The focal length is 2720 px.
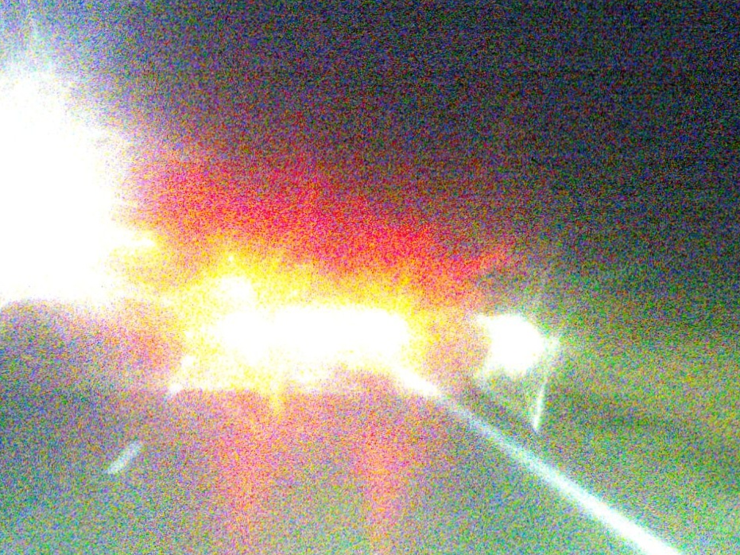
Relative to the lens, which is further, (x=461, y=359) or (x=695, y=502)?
(x=461, y=359)

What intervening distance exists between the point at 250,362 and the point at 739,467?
11.2 meters

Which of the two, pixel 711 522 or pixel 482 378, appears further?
pixel 482 378

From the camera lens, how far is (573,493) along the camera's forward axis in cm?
1842

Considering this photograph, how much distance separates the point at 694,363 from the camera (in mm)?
32206

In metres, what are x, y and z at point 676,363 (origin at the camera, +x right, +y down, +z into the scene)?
(3.68, 1.03, 32.73)

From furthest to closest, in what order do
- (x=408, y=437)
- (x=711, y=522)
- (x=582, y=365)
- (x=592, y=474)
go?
(x=582, y=365) → (x=408, y=437) → (x=592, y=474) → (x=711, y=522)

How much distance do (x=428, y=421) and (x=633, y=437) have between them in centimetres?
676

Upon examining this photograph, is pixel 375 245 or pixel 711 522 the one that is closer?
pixel 711 522

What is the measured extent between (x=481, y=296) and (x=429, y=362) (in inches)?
35.8

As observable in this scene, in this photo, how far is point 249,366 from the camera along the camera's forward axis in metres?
29.4

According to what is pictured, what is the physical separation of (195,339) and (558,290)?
799 cm

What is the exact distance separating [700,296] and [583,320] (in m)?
10.2

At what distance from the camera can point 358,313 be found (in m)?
29.5

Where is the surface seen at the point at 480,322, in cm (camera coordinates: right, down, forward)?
(120, 49, 2950)

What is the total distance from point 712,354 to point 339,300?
5.19 m

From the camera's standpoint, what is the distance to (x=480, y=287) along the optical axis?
29479 mm

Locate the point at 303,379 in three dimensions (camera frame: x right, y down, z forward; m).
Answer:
(-0.72, 1.09, 29.43)

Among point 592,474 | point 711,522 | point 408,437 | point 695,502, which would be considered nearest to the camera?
point 711,522

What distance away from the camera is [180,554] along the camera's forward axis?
1578 centimetres

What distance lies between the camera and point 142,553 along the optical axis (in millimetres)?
15681

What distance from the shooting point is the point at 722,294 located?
43650 mm

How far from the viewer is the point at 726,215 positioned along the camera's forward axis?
143 feet
